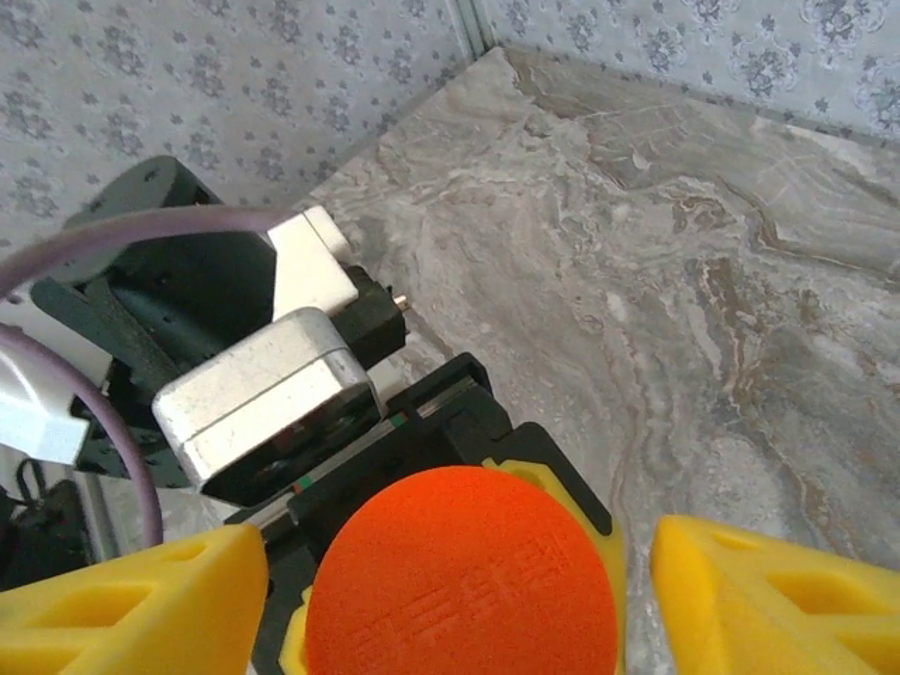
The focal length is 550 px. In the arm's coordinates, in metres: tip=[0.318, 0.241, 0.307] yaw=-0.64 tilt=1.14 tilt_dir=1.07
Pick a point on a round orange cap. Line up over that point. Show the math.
Round orange cap: at (464, 577)
Spot straight below the gripper: (458, 546)
Offset right in the picture ≈ 0.003 m
Offset up in the picture ≈ -0.007 m
Picture right, in the arm's axes = (cos(yaw), sin(yaw)) = (cos(-0.64), sin(-0.64)) = (0.802, -0.597)
Picture up, in the arm's axes = (-sin(yaw), cos(yaw)) = (0.597, 0.802)
Move = offset right · picture right + offset up · picture up = 0.003 · (0.802, -0.597) + (-0.007) · (0.597, 0.802) = (-0.002, -0.007) m
Goal = tip + move = (0.318, 0.241) + (-0.002, -0.007) = (0.316, 0.234) m
Distance to move = √((-0.002)² + (-0.007)²) = 0.007 m
Lined up before the move (within 0.02 m)? 0.007 < 0.02, so yes
